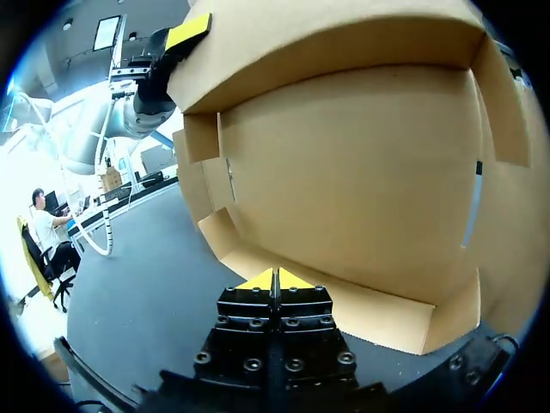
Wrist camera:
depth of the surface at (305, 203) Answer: Approximately 12.0 cm
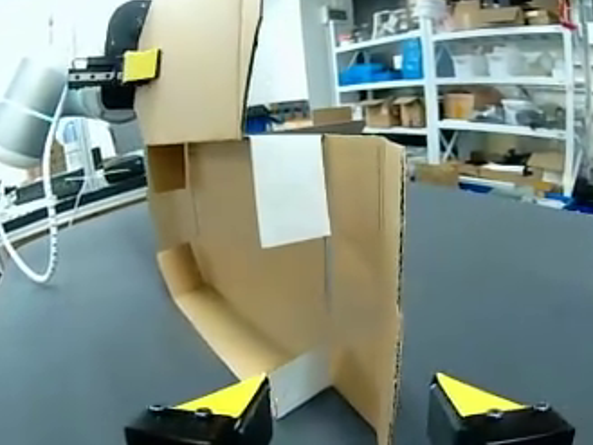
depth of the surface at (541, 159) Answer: Approximately 223.5 cm
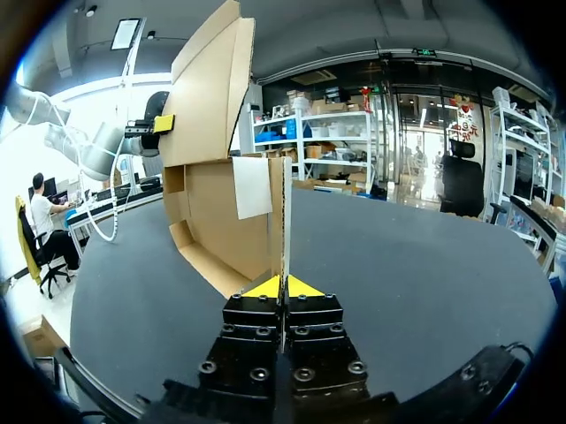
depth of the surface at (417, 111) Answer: Approximately 305.0 cm
